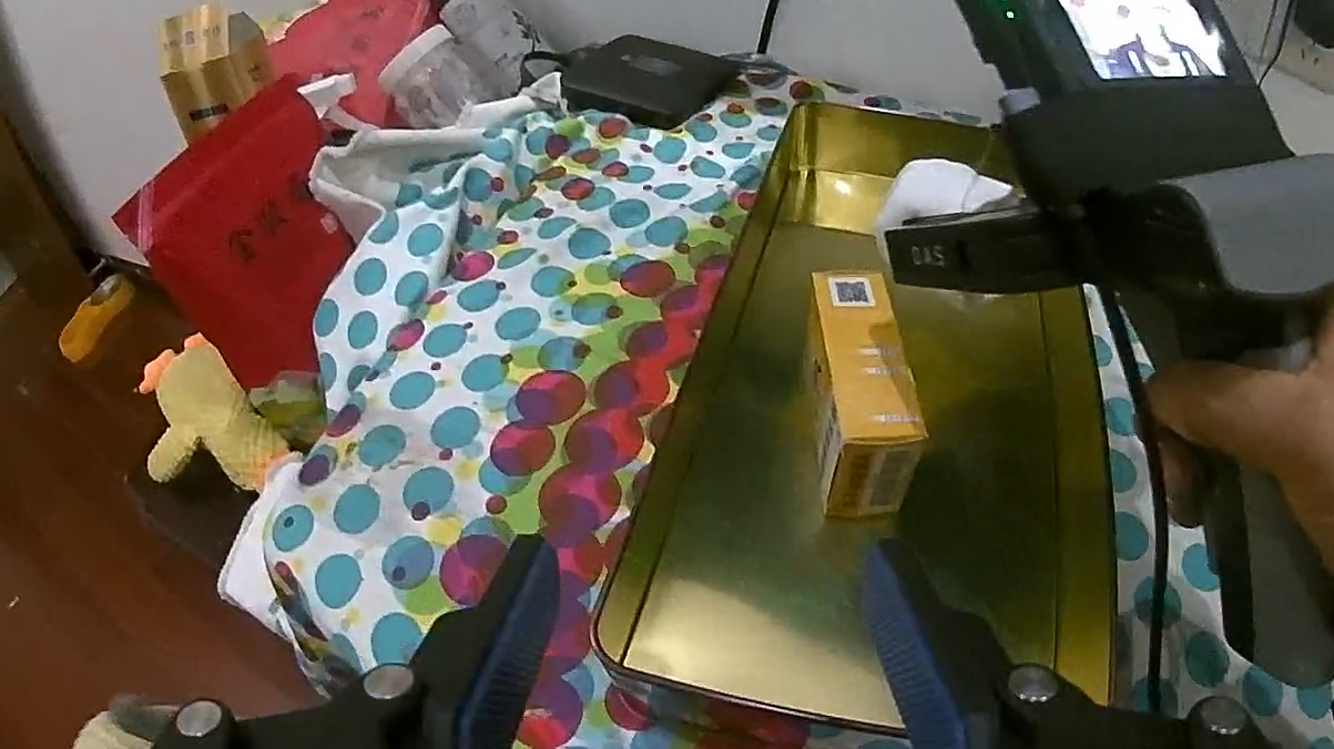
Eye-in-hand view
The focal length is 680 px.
Which side should I shove the yellow box at x=872, y=406 from, left or right, so it slides out of the frame across the closer side edge?
Left
In a horizontally flipped, selfie-style version of this photo, is the white cloth at x=456, y=311 on the left or right?
Right
To get the white cloth at x=456, y=311 out of the picture by the longest sideways route, do I slide it right or left?
Right
